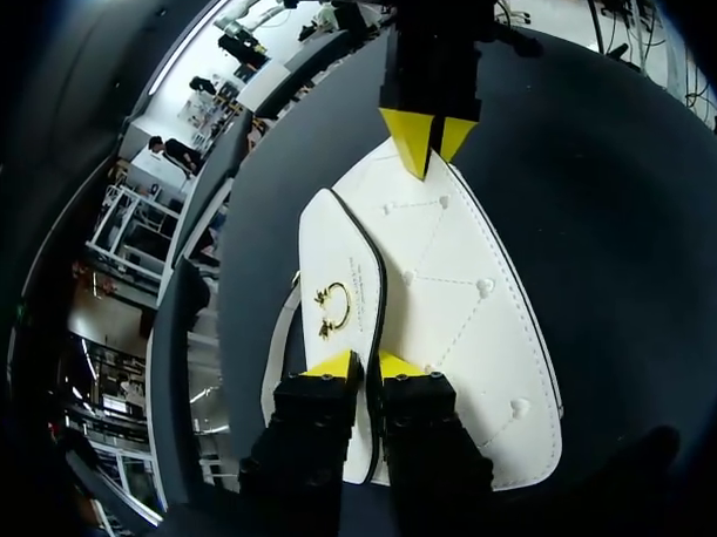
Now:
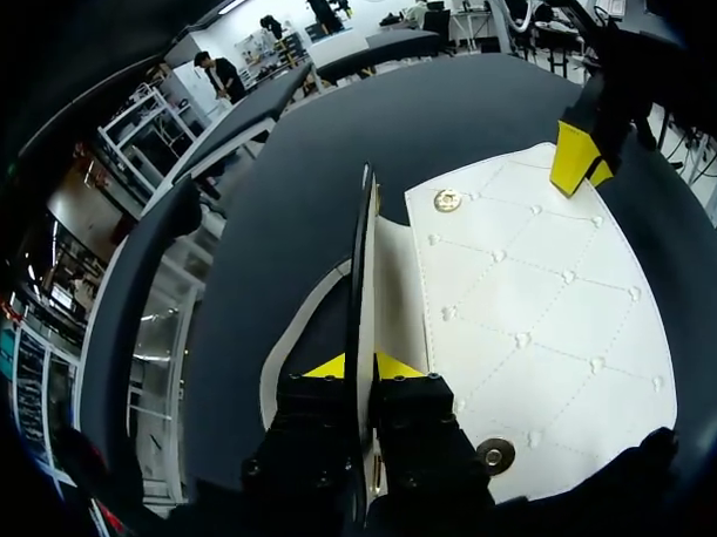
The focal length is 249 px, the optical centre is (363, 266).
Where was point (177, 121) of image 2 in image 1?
[156, 206]
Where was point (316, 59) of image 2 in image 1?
[248, 104]
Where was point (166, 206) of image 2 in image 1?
[174, 290]
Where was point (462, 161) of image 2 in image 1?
hidden
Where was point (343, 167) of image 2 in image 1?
[283, 213]
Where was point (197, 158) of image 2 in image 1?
[186, 235]
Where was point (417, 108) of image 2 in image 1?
[329, 125]
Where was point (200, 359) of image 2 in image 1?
[232, 412]
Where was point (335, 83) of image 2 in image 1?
[276, 117]
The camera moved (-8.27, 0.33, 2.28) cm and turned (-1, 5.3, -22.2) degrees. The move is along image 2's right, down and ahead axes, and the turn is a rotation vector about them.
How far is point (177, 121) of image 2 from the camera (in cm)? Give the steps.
Same point in image 1: (156, 206)
Lens distortion: too large to triangulate
Depth by eye ≈ 246.8 cm
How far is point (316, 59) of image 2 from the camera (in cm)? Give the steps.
Same point in image 1: (248, 104)
Lens distortion: too large to triangulate
Depth by eye ≈ 103.0 cm
